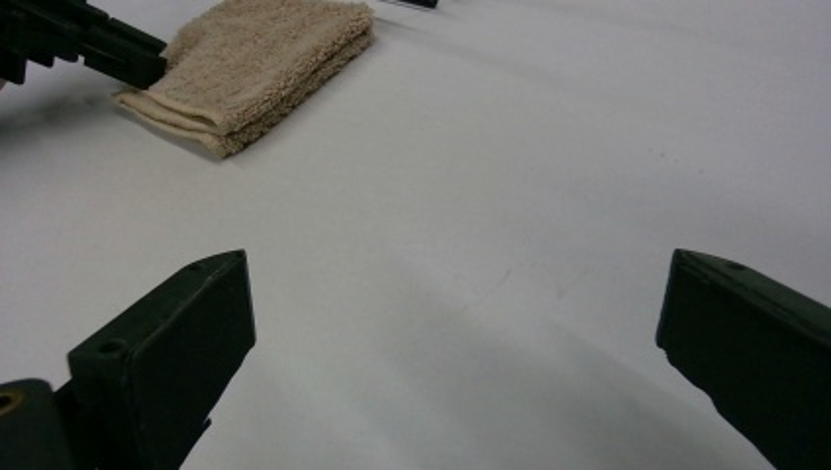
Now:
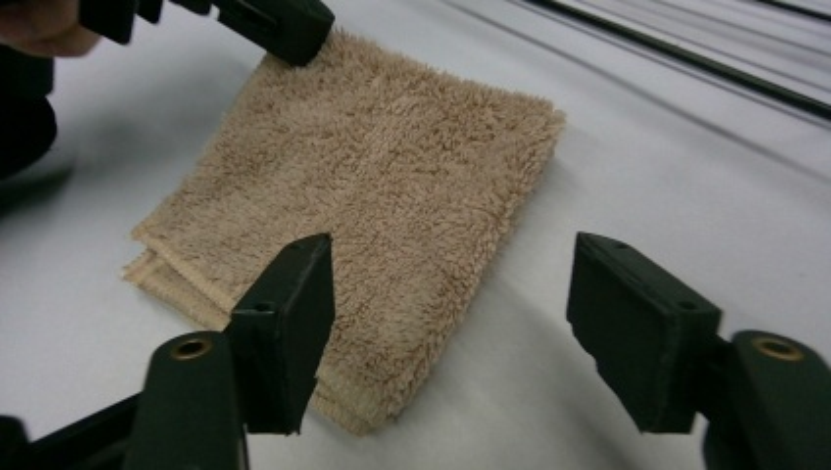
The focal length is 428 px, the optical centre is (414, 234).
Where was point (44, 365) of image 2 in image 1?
out of view
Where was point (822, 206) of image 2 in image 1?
[409, 39]
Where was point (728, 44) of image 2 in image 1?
out of view
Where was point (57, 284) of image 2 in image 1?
out of view
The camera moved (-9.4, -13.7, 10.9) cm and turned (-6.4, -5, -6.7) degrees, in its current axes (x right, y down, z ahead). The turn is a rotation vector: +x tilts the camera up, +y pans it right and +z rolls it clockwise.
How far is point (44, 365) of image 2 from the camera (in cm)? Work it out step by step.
Same point in image 1: out of view, so can't triangulate
Estimated depth: about 16.3 cm
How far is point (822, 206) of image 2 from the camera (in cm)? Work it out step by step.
Same point in image 1: (409, 39)
Lens distortion: small
Corrected for the turn = (409, 39) rotated by (6.4, 5, 6.7) degrees = (474, -20)
Parallax in x = 474 - 822 = -348 px
Pixels from centre = 474 - 414 = 60 px
Depth = (focal length * move right - pixels from centre * move ahead) / parallax = (428 * (-9.4) - 60 * 10.9) / (-348) = (-4023.2 - 654) / (-348) = -4677.2 / (-348) = 13.4 cm
